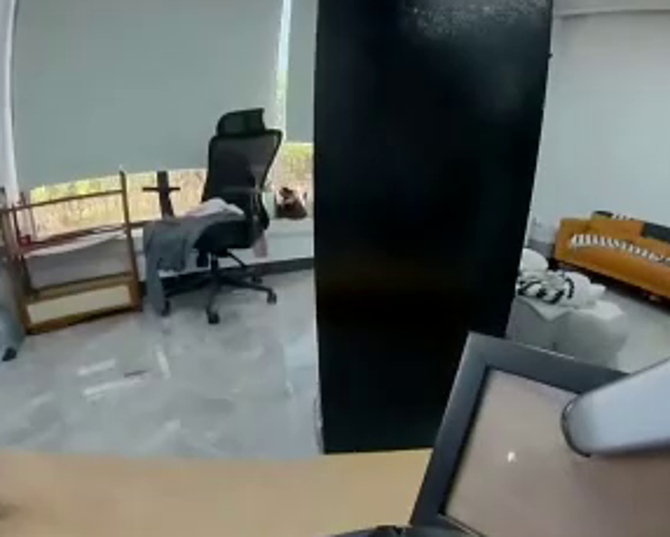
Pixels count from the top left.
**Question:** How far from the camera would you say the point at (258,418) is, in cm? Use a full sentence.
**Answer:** Along the camera's viewing axis, the point at (258,418) is 106.8 cm out.

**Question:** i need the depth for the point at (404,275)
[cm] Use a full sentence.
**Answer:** In camera coordinates, the point at (404,275) has a depth of 57.4 cm.

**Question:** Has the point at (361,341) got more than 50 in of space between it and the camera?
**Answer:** No

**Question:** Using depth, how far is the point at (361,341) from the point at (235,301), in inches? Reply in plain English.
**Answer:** Straight-line distance, the point at (361,341) to the point at (235,301): 61.4 in.

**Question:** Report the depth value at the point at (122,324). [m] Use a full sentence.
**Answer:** The distance between the lens and the point at (122,324) is 1.740 m.

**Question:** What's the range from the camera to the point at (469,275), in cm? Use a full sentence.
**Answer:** In this image, the depth of the point at (469,275) is roughly 57.2 cm.

